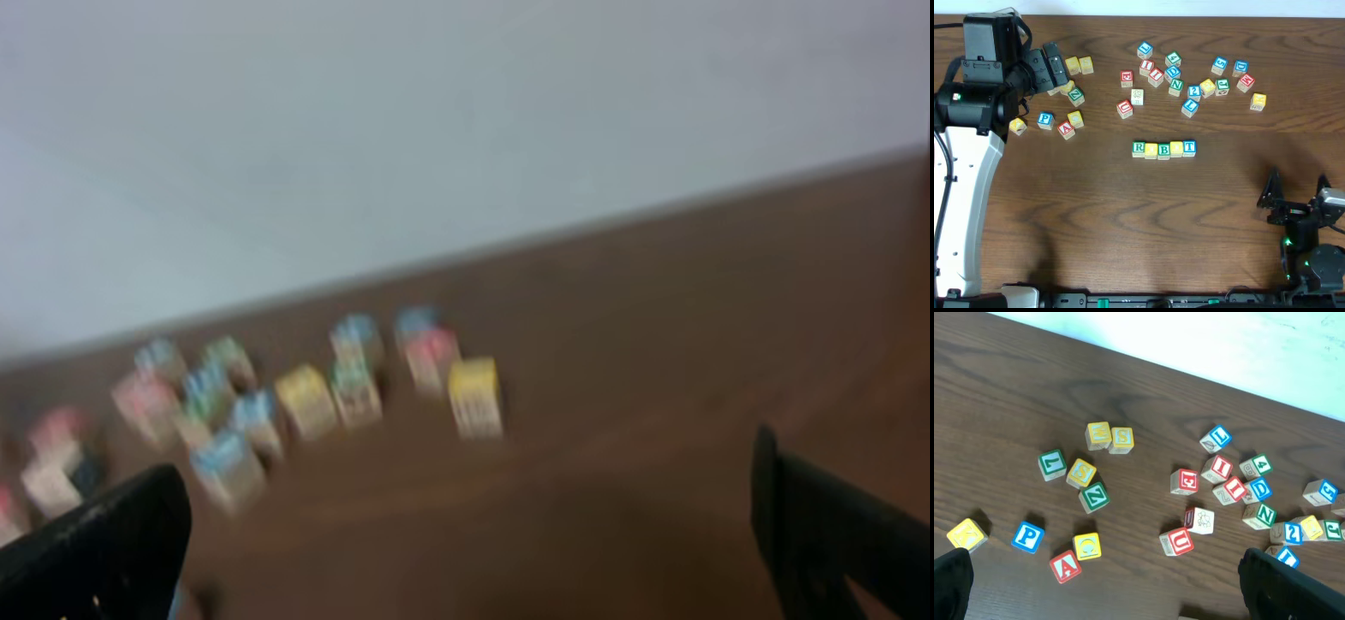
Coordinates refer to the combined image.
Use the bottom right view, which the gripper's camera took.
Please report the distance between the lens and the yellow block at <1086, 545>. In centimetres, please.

Looks like 34.2 cm.

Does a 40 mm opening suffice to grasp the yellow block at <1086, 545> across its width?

yes

